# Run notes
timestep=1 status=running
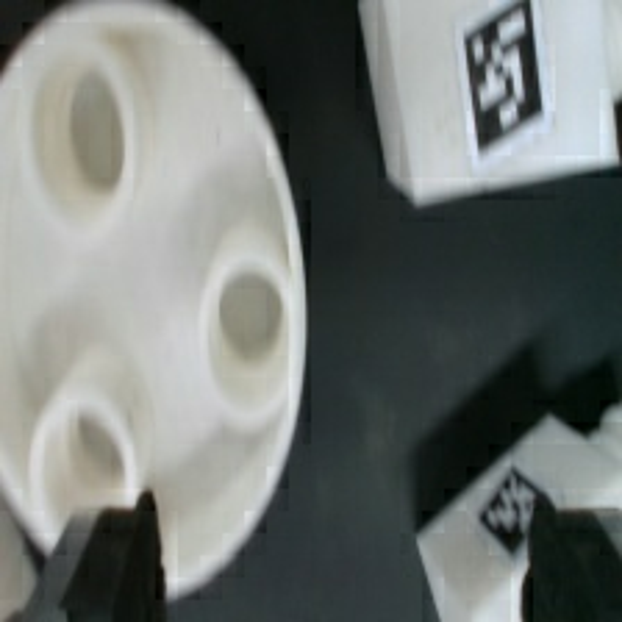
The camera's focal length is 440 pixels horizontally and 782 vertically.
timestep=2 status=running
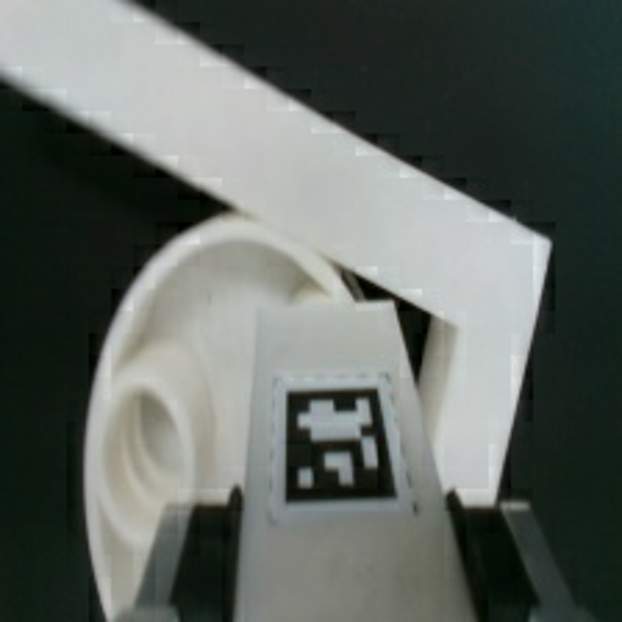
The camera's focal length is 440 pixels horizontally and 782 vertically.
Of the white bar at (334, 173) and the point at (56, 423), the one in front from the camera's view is the white bar at (334, 173).
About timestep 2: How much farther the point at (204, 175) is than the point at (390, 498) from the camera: 52 millimetres.
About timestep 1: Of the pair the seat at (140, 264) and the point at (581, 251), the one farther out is the point at (581, 251).
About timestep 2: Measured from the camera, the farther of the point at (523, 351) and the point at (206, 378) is the point at (206, 378).
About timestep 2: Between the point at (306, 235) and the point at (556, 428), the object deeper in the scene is the point at (556, 428).
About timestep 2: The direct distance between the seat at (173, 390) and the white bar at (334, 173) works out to 65 millimetres.
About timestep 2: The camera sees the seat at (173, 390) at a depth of 141 millimetres.
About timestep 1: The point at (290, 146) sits 160 millimetres from the camera.
